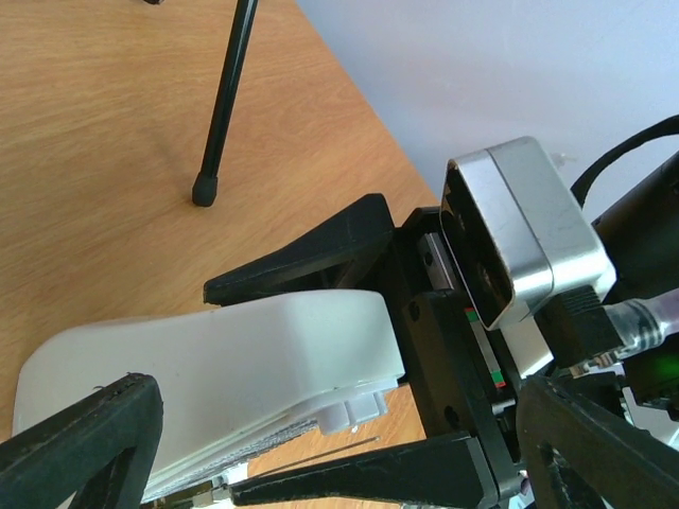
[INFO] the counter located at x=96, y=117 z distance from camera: 12.0in
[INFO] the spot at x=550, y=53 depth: 20.6in
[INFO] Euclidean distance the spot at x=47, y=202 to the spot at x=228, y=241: 4.9in
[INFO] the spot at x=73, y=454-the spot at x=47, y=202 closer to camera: The spot at x=73, y=454
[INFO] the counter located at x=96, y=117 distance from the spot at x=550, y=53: 20.6in
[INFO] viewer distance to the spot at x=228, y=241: 13.3in
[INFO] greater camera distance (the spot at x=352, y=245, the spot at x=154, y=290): The spot at x=154, y=290
